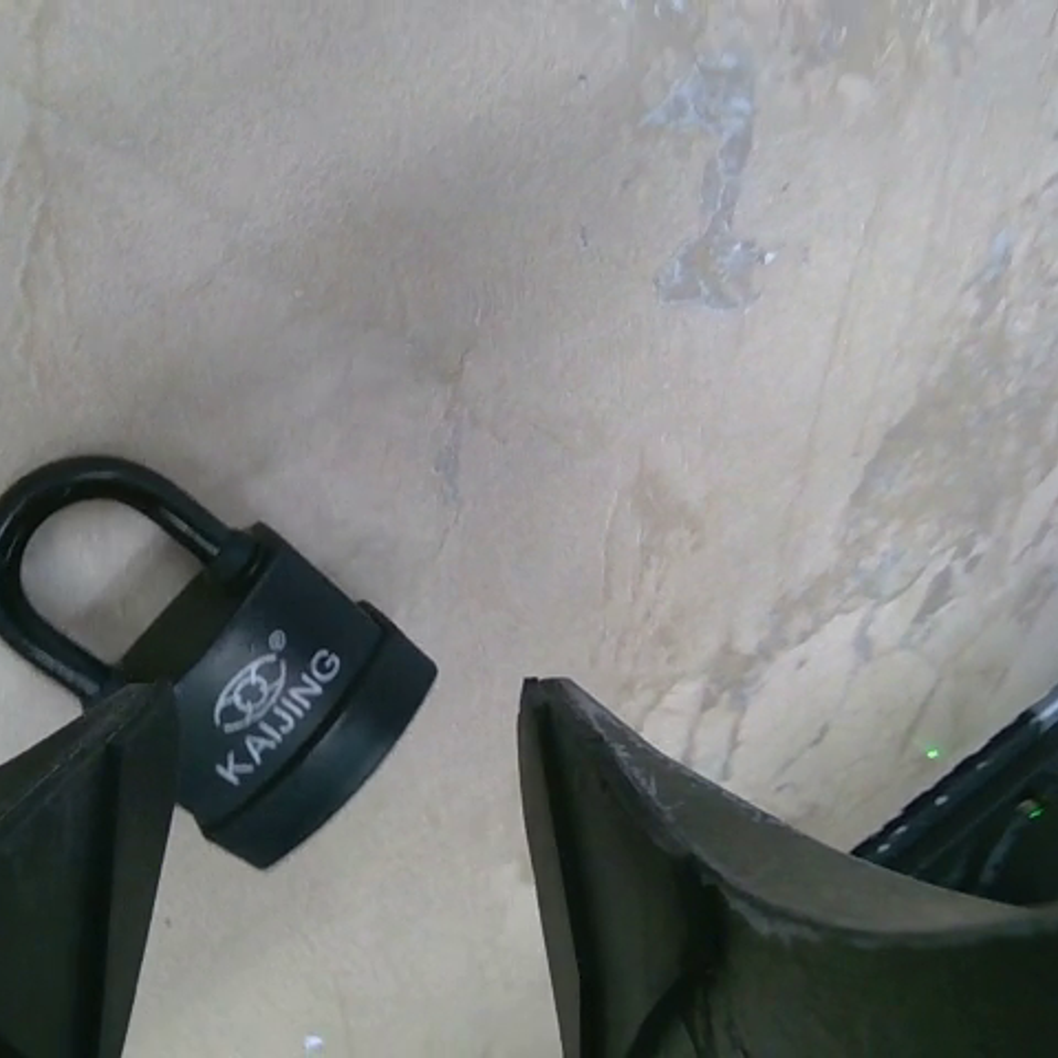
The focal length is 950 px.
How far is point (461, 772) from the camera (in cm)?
24.7
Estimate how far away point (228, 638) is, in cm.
17.4
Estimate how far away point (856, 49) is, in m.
0.22
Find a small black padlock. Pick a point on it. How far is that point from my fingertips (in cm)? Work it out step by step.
Where the fingertips would meet: pixel (352, 698), depth ≈ 14.8 cm
Small black padlock: pixel (300, 677), depth ≈ 18.1 cm
Forward = object depth - fingertip depth = 18.1 - 14.8 = 3.3 cm
Right of the fingertips ≈ -1.2 cm
Down from the fingertips ≈ 0.2 cm
Straight-line distance = sqrt(forward^2 + right^2 + down^2) = sqrt(3.3^2 + (-1.2)^2 + 0.2^2) = 3.5 cm
